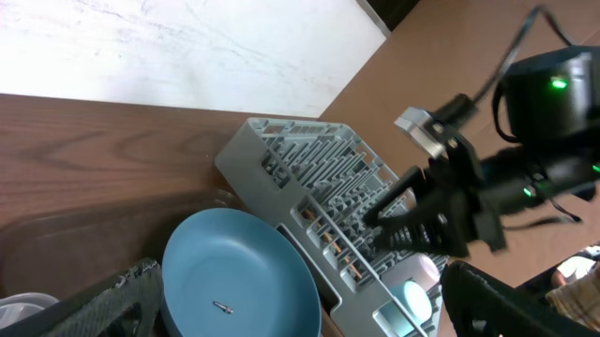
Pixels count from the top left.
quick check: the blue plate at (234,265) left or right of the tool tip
left

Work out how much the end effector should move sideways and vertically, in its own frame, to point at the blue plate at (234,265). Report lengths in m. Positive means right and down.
[-0.088, 0.217]

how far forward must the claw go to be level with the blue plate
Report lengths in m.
0.230

